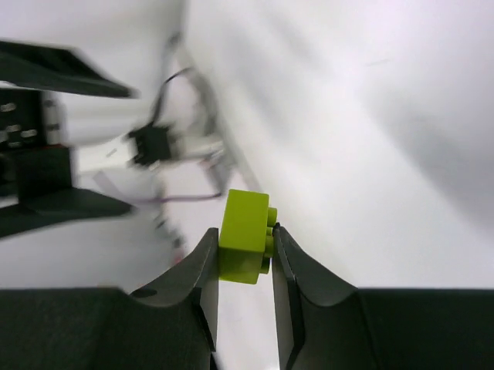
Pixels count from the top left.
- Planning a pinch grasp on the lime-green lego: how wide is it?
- ~0.022 meters
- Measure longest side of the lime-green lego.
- ~0.040 meters
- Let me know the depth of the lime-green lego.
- ~0.119 meters
